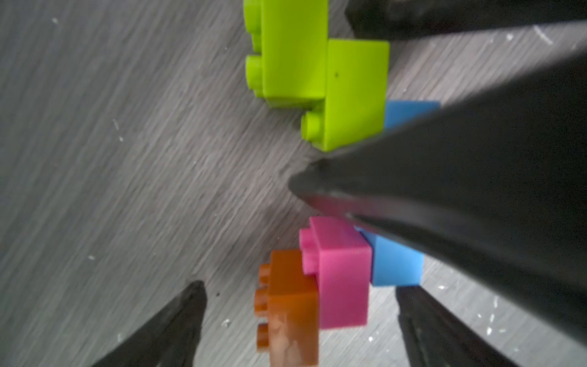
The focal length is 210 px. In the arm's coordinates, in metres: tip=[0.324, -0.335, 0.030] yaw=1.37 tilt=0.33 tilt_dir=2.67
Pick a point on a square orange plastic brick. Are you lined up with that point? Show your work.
Square orange plastic brick: at (291, 304)
Going straight down, the gripper lands at: (297, 294)
Gap right in the image ≈ -0.005 m
Gap up in the image ≈ 0.013 m, after correcting for the viewing angle (in raw pixels, the point is below the landing spot)
Image right, in the arm's axes = (cos(yaw), sin(yaw)) = (cos(1.37), sin(1.37)) = (0.199, 0.980)
Image up, in the arm's axes = (-sin(yaw), cos(yaw)) = (-0.980, 0.199)
Move = gap right · image right + gap up · image up = -0.005 · (0.199, 0.980) + 0.013 · (-0.980, 0.199) = (-0.014, -0.002) m
New position = tip + move = (0.324, -0.335) + (-0.014, -0.002) = (0.310, -0.337) m
Length of the move = √((-0.014)² + (-0.002)²) = 0.014 m
Lined up (within 0.02 m)? 0.014 < 0.02, so yes
